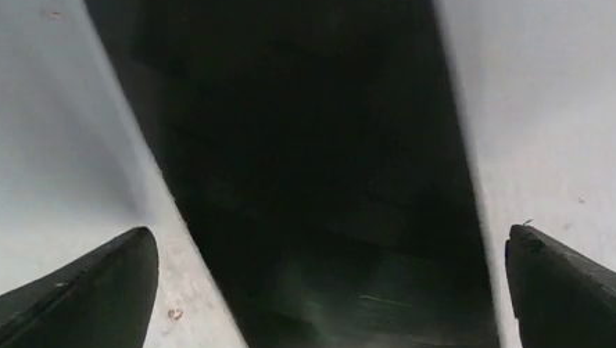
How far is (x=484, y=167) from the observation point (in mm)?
166

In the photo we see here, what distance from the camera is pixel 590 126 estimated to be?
0.164m

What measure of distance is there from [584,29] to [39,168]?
143 millimetres

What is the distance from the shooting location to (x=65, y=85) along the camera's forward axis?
0.463ft

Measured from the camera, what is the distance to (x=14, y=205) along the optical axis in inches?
6.00

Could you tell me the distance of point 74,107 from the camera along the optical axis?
14.4 centimetres

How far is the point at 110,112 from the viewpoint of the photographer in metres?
0.145

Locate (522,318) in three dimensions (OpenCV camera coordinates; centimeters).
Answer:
(5.0, 3.3, 13.5)

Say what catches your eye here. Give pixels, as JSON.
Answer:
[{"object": "black case", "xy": [301, 182]}]

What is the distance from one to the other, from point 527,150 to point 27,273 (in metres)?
0.141

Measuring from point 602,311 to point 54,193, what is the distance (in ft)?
0.416

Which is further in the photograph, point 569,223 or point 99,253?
point 569,223

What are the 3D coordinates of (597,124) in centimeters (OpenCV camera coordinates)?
(8.2, -1.4, 16.4)

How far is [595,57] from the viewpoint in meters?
0.155

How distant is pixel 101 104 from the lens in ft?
0.473

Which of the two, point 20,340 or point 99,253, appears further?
point 99,253

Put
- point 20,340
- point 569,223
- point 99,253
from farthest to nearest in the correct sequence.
point 569,223 → point 99,253 → point 20,340

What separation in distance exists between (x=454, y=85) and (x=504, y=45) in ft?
0.053
